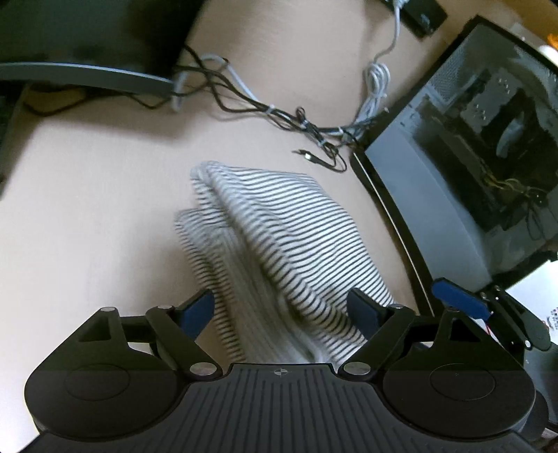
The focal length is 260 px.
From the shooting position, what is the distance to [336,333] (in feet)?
0.45

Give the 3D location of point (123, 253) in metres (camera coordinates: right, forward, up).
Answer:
(-0.106, 0.166, -0.011)

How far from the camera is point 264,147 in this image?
34.6 cm

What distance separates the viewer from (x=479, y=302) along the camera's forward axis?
0.532 feet

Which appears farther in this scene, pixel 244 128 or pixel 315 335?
pixel 244 128

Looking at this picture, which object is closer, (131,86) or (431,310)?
(131,86)

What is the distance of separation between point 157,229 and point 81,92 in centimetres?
21.7

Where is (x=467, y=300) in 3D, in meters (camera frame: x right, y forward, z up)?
(0.154, 0.166, -0.050)

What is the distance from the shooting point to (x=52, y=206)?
14.9 centimetres

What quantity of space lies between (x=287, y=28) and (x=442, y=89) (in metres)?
0.26

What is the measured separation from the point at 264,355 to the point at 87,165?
211 millimetres

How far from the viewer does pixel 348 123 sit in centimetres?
47.2

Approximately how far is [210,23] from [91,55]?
8.79 inches

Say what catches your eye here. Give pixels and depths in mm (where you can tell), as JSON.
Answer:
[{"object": "monitor stand", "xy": [7, 119]}, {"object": "striped garment", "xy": [275, 237]}, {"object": "wooden desk", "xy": [87, 215], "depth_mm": 164}, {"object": "glass-sided computer case", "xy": [464, 167]}]

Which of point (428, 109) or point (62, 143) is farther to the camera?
point (428, 109)

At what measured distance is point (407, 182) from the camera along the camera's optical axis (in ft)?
1.25

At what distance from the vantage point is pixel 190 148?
0.27m

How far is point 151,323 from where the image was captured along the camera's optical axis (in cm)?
8.3
